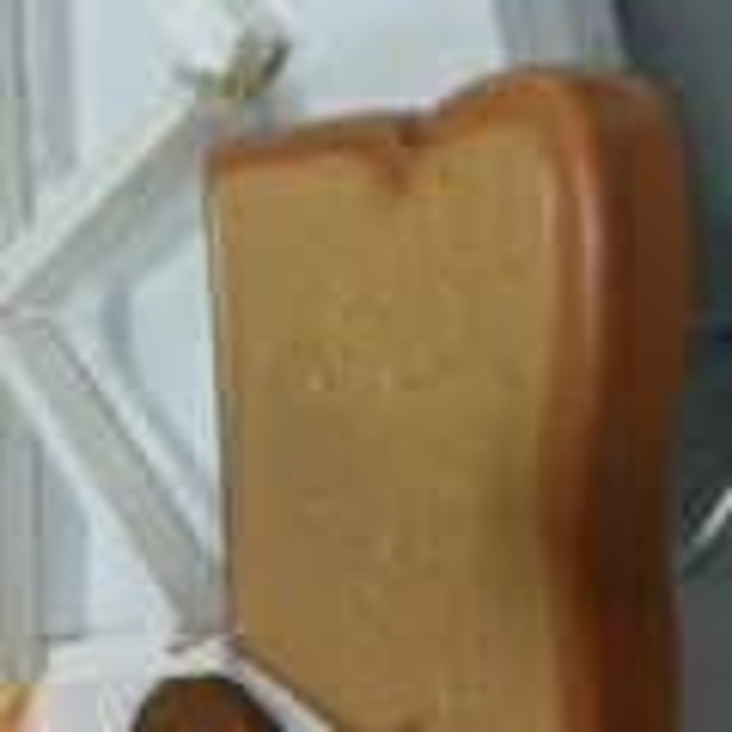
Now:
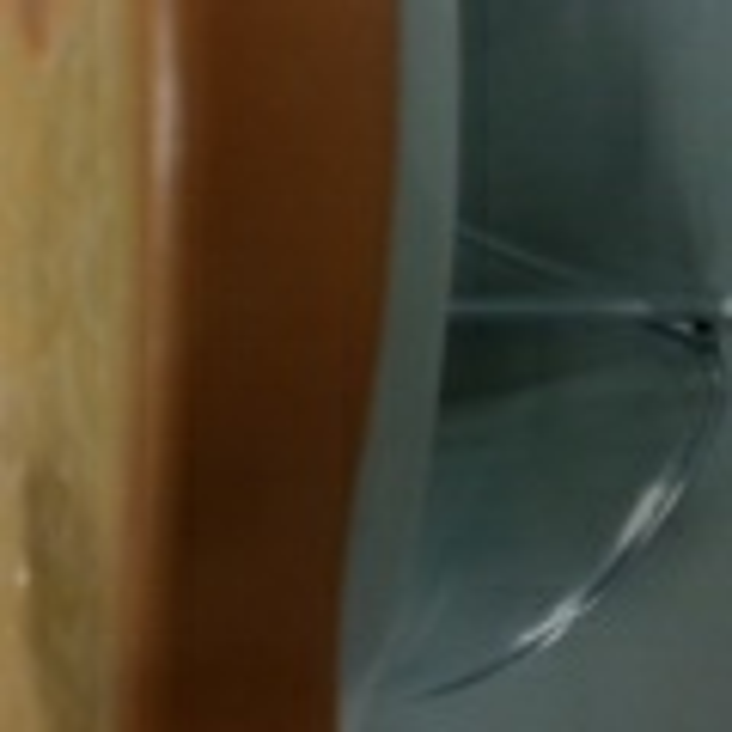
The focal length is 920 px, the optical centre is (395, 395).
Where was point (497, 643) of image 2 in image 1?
hidden
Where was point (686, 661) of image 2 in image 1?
out of view
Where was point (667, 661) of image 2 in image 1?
out of view
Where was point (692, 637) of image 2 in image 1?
out of view
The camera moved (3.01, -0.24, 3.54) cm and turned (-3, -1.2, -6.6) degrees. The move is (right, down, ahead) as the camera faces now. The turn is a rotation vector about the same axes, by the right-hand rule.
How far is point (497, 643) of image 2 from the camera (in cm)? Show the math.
Match in image 1: hidden, so can't triangulate
Estimated depth ≈ 18.4 cm
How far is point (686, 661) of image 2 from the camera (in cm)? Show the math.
Match in image 1: out of view, so can't triangulate
Estimated depth ≈ 15.7 cm
